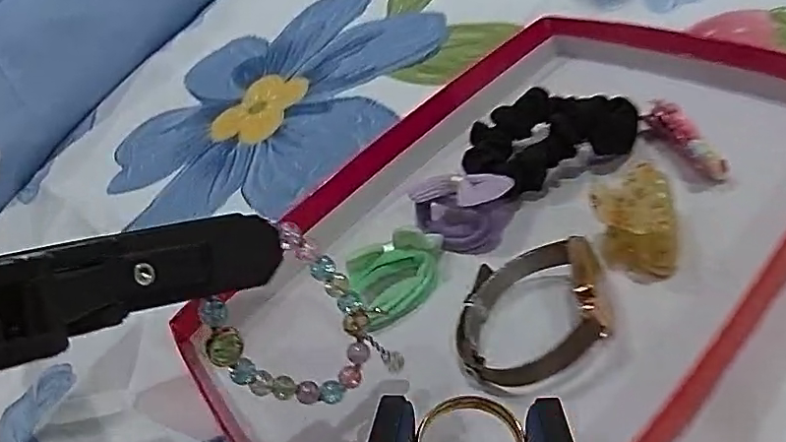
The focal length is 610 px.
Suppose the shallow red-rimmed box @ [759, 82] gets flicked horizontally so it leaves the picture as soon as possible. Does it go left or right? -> Right
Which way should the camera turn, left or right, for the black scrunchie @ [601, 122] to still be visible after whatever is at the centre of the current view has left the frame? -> Right
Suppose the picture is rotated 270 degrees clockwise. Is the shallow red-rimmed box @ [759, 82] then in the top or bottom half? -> Top
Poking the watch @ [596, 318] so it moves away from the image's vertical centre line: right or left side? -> Left
